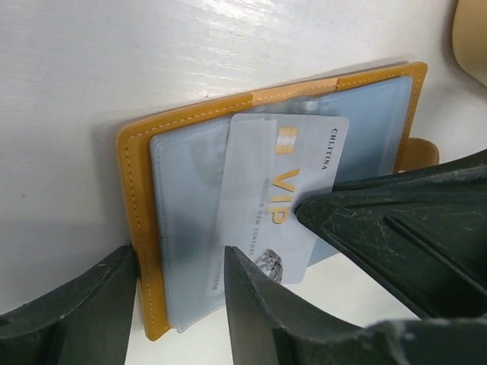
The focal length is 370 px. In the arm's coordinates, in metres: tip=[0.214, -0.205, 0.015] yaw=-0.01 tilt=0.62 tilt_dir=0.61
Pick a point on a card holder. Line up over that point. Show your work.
Card holder: at (268, 98)
Going straight down, the gripper lands at: (173, 245)
Offset right in the picture ≈ 0.044 m
Offset up in the picture ≈ 0.053 m
Picture right, in the arm's axes = (cos(yaw), sin(yaw)) = (cos(-0.01), sin(-0.01)) = (1.000, -0.010)
Picture up, in the arm's axes = (-sin(yaw), cos(yaw)) = (0.010, 1.000)
Move = offset right × picture right + offset up × picture up = 0.044 × (1.000, -0.010) + 0.053 × (0.010, 1.000) = (0.045, 0.053) m
New position = tip + move = (0.214, -0.205) + (0.045, 0.053) = (0.259, -0.152) m
Distance to move = √(0.045² + 0.053²) = 0.070 m
Lined up before moving (within 0.02 m)? 0.070 ≥ 0.02, so no
